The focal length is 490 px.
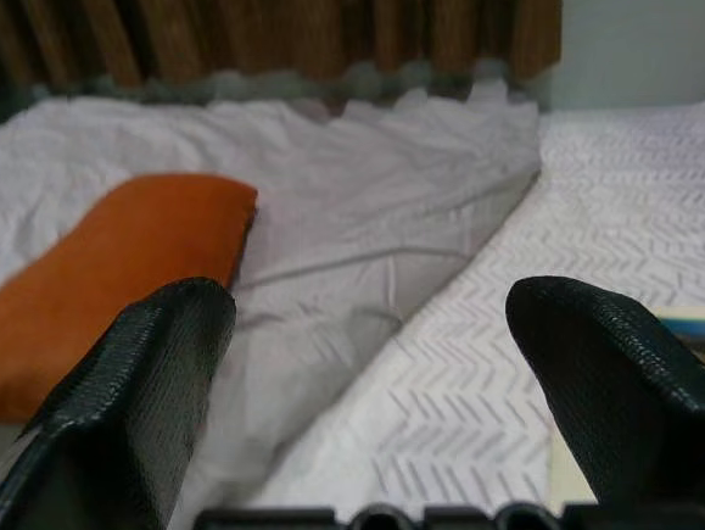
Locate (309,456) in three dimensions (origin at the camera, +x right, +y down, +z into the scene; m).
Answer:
(-0.036, 0.162, 0.416)

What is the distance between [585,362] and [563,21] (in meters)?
1.087

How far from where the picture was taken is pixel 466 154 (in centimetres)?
86.9

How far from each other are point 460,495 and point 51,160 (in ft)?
3.317

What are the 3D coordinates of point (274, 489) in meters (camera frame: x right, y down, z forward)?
(-0.063, 0.182, 0.398)

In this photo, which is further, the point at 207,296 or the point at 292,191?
the point at 292,191

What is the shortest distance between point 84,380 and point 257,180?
2.703ft

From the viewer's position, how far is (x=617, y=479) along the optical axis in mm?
73

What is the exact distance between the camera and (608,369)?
73mm

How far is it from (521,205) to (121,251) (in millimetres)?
556

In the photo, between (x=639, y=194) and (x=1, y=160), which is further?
(x=1, y=160)

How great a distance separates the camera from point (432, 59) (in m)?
0.982

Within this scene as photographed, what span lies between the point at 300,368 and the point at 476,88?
0.800 m

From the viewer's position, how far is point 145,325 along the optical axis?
2.86 inches

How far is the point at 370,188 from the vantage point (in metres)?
0.797

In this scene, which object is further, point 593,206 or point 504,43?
point 504,43

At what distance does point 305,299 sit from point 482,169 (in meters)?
0.433

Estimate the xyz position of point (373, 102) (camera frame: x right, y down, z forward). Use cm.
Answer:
(4.6, -35.5, 107.7)

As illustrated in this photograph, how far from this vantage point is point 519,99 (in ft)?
3.231

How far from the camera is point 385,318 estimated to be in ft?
1.687

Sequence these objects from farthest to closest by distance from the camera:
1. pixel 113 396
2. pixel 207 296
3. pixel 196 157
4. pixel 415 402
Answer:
pixel 196 157
pixel 415 402
pixel 207 296
pixel 113 396

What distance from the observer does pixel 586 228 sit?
2.210ft

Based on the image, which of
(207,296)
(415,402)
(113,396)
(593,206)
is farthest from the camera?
(593,206)
